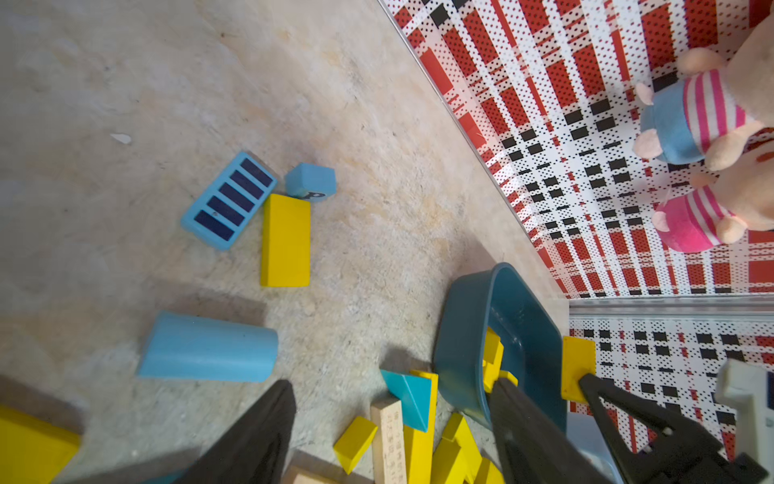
Sliding the pale blue cylinder at (x=194, y=348) over to the striped blue block at (x=219, y=215) would move it in the image in this vertical direction: up.
The way the yellow block at (x=286, y=256) must go, vertically in the frame, to land at the pale blue cylinder at (x=194, y=348) is down.
